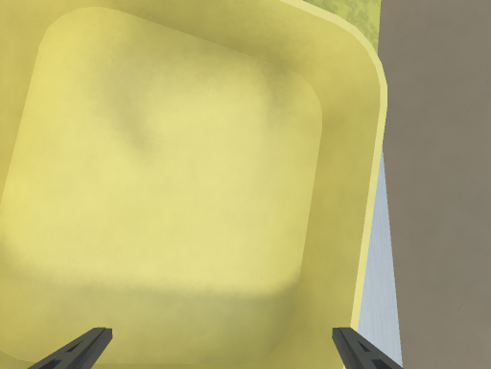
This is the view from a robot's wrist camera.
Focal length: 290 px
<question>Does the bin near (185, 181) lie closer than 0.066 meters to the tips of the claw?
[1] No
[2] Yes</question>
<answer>1</answer>
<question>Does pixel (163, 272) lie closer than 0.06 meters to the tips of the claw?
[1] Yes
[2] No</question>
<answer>2</answer>
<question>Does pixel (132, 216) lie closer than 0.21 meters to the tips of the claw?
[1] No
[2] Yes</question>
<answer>2</answer>
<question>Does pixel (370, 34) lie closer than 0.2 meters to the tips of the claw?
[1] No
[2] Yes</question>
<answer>1</answer>
